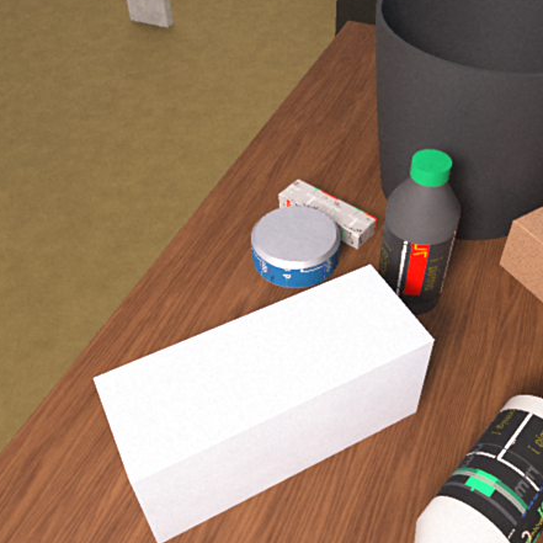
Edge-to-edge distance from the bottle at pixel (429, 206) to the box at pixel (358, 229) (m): 0.04 meters
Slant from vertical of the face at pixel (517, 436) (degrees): 71°
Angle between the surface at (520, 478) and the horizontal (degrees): 10°
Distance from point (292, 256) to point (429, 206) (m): 0.14 meters
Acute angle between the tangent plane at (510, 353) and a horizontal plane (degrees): 0°
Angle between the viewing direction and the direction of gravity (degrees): 43°
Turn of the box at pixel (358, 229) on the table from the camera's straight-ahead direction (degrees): 48°
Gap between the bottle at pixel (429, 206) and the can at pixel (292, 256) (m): 0.04 meters
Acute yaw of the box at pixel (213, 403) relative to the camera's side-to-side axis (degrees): 26°
